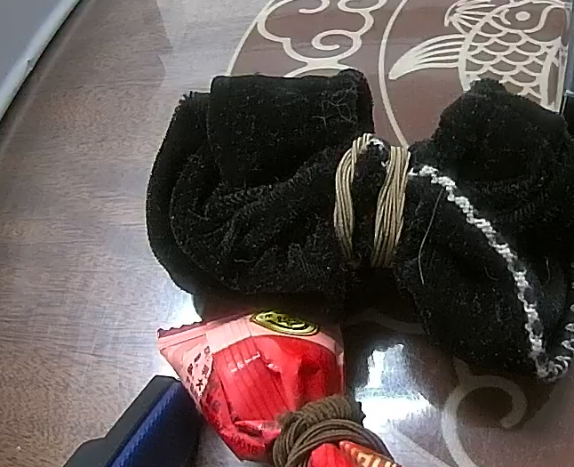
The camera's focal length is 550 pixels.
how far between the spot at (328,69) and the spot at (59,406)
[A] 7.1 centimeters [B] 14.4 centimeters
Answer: [B] 14.4 centimeters
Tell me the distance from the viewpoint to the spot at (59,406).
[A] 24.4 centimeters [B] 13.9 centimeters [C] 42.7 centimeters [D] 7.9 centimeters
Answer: [B] 13.9 centimeters
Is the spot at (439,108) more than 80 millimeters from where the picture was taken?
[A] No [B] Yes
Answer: [B] Yes
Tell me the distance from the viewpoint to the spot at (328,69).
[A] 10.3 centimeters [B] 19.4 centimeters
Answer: [B] 19.4 centimeters
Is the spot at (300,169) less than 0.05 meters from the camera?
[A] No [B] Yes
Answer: [A] No
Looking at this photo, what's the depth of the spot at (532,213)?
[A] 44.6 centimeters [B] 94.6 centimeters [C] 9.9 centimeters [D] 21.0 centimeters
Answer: [C] 9.9 centimeters
